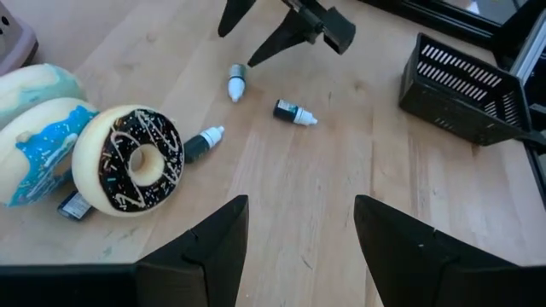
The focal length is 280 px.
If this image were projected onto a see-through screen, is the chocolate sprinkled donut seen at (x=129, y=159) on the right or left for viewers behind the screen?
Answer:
Right
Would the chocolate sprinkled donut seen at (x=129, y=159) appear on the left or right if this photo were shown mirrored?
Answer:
Right
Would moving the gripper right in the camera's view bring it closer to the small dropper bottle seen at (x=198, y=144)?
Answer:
No
